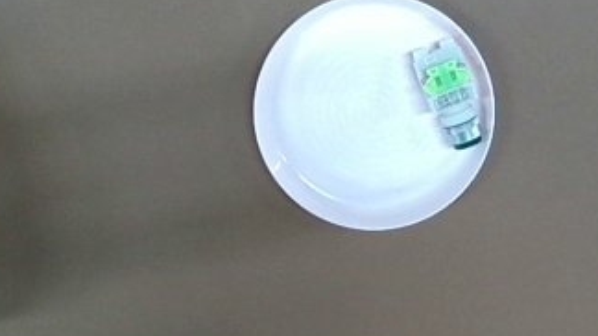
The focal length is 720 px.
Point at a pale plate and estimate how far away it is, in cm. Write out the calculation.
Location: (346, 128)
Edge pixels: (253, 111), (493, 111)
Apparent size = 493 - 253 = 240 px
Real size: about 18.4 cm
Depth = focal length * real size / apparent size = 720 * 18.4 / 240 = 55.2 cm
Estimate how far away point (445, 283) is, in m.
0.600
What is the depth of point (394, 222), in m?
0.572
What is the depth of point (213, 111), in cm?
55.9
